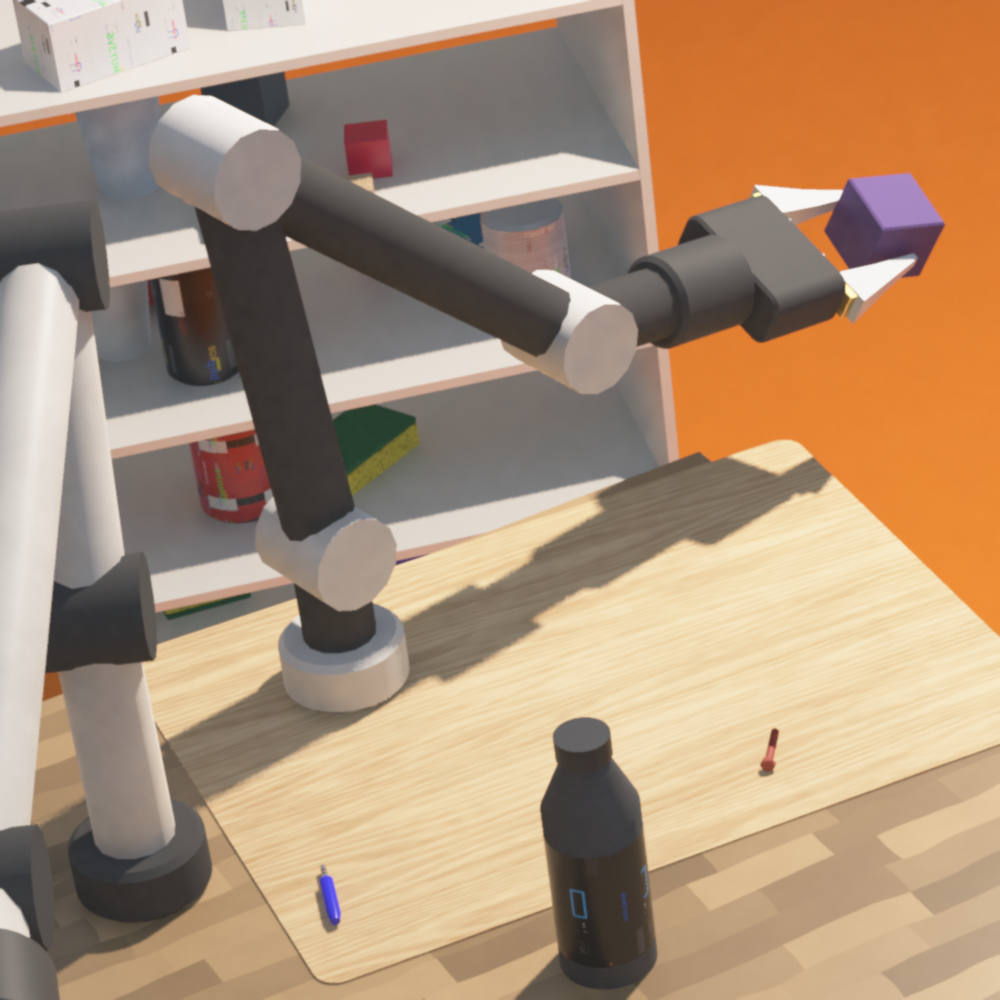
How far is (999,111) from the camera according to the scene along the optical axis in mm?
4605

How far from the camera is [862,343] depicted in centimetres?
415.8

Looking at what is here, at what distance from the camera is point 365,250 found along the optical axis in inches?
79.39

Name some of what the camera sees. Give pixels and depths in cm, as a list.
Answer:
- plug (329,897): 197.8 cm
- bottle (597,861): 185.6 cm

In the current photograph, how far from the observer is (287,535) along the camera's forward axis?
2.09 m

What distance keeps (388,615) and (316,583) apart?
0.294 ft

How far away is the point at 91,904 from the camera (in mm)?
1994

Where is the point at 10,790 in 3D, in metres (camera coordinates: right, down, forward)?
(-0.230, 0.136, 1.691)

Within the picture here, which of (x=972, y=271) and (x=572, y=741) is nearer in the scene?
(x=572, y=741)

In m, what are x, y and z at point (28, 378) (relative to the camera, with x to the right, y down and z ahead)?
(-0.238, -0.061, 1.821)

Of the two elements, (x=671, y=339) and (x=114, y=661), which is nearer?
(x=114, y=661)

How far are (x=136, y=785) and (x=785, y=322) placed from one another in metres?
0.53

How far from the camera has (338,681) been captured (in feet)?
6.95

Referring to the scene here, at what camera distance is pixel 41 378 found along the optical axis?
5.982 ft

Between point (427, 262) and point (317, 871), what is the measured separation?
34.9 cm

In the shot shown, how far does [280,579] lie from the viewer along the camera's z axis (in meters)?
3.26

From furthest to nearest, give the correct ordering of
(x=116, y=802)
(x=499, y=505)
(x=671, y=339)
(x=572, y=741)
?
1. (x=499, y=505)
2. (x=671, y=339)
3. (x=116, y=802)
4. (x=572, y=741)

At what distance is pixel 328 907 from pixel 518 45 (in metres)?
1.53
